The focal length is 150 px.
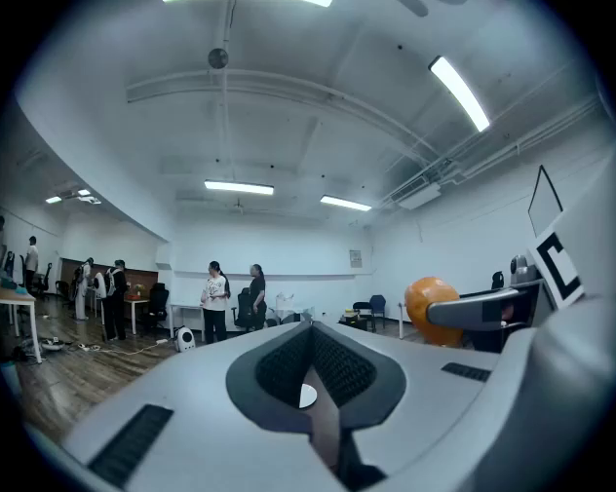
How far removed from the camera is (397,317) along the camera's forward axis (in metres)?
3.693

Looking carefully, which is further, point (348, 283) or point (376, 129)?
point (348, 283)

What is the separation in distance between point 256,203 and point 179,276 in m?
2.865

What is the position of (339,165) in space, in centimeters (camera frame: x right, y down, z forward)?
(67.4, -173.6, 289.1)

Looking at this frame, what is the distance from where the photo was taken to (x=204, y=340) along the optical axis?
2.477 m

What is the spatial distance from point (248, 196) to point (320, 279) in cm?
308.8

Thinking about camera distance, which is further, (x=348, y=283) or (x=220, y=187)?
(x=348, y=283)

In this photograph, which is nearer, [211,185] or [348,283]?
[211,185]

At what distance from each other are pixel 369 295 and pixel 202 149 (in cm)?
597.7

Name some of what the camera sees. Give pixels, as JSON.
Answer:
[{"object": "potato", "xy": [432, 291]}, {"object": "plate", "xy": [307, 396]}]

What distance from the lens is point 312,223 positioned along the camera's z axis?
15.056ft

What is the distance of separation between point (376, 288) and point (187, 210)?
20.727 feet

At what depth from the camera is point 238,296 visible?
3.290m

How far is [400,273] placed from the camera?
3.834m

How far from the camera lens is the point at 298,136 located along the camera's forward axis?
7.381ft

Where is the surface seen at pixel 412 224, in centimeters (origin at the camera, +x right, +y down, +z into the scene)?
(291.4, -60.4, 357.9)

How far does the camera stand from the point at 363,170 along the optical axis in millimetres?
3001

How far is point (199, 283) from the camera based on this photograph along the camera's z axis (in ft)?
10.616
